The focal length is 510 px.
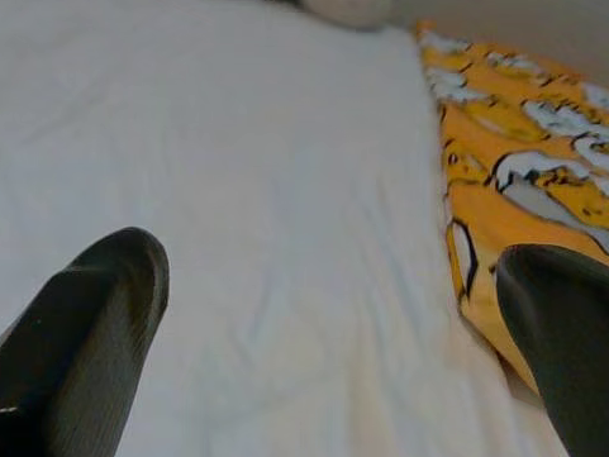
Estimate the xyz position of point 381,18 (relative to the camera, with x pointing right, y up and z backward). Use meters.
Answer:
(0.146, 0.399, -0.963)

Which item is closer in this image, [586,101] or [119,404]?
[119,404]

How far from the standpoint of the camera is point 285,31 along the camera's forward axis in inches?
31.65

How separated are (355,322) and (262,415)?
88mm

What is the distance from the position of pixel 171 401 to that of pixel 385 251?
0.646 ft

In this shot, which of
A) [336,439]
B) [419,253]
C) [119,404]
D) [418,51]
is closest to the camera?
[119,404]

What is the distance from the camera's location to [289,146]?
0.490 metres

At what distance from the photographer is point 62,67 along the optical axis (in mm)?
506

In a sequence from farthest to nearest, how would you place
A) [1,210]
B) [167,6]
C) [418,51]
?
1. [418,51]
2. [167,6]
3. [1,210]

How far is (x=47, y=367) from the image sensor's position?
60 millimetres

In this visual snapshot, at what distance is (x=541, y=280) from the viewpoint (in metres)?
0.090

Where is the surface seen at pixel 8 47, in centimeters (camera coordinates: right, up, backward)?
(-30.4, 18.6, -51.3)

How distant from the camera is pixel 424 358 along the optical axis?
0.299 meters

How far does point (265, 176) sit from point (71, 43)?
30.7cm

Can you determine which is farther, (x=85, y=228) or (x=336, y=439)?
(x=85, y=228)

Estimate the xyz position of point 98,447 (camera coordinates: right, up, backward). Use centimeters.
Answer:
(-2.9, -3.0, -7.1)

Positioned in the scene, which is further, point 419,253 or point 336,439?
point 419,253

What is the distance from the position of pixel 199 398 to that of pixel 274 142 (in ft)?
0.966

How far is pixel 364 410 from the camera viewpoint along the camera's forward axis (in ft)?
0.851

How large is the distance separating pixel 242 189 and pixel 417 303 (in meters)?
0.162

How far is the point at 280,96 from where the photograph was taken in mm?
583

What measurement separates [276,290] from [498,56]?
0.918 meters

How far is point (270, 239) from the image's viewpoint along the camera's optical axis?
36.0 centimetres
